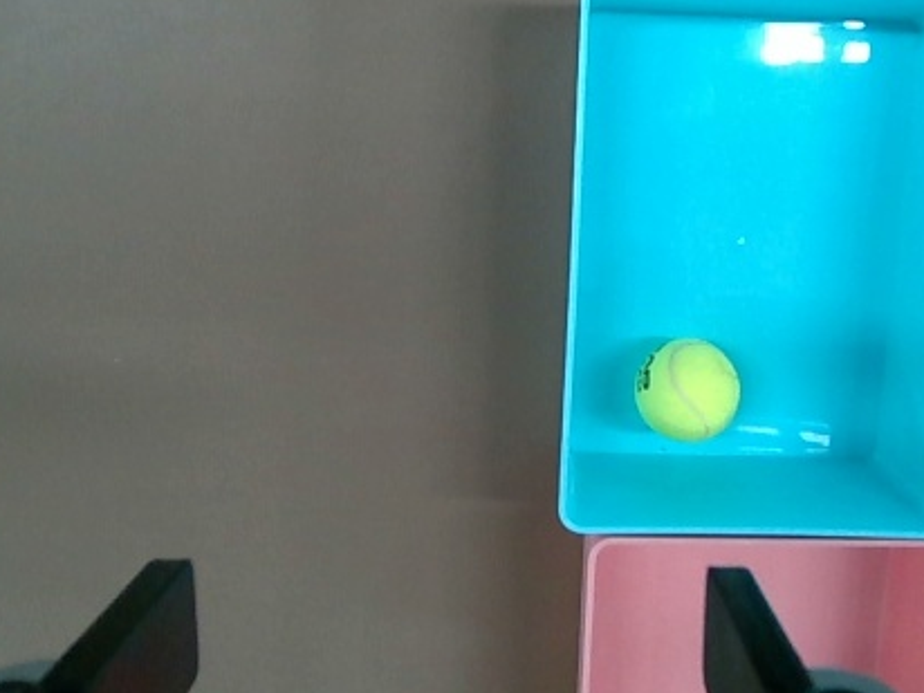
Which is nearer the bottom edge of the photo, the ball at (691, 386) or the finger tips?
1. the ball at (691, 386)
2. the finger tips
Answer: 2
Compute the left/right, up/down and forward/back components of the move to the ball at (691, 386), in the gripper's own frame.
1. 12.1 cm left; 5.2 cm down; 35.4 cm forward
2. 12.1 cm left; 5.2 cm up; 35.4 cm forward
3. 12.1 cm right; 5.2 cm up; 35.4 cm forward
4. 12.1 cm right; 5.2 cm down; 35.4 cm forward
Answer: 4
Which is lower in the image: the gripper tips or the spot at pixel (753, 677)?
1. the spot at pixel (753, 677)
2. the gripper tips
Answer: 1
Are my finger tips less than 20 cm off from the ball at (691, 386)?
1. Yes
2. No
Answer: 2
